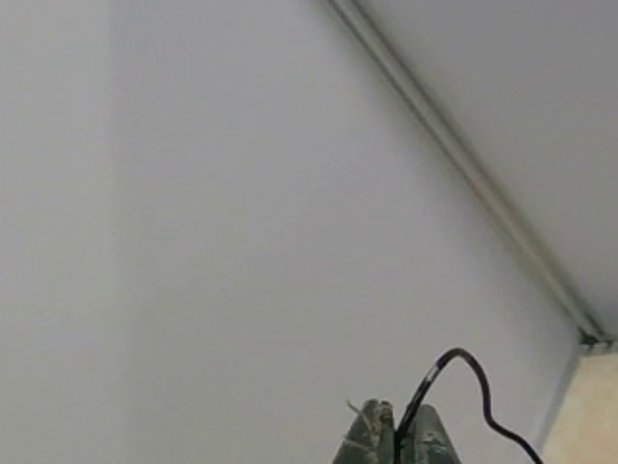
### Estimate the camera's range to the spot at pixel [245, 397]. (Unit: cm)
81.5 centimetres

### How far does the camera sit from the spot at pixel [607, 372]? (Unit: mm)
1030 millimetres

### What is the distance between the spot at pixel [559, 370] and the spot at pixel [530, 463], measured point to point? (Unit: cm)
15.4 centimetres

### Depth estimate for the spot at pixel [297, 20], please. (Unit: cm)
95.5 centimetres

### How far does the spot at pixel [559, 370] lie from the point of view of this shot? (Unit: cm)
110.1 centimetres

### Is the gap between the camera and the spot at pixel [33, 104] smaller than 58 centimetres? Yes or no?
no

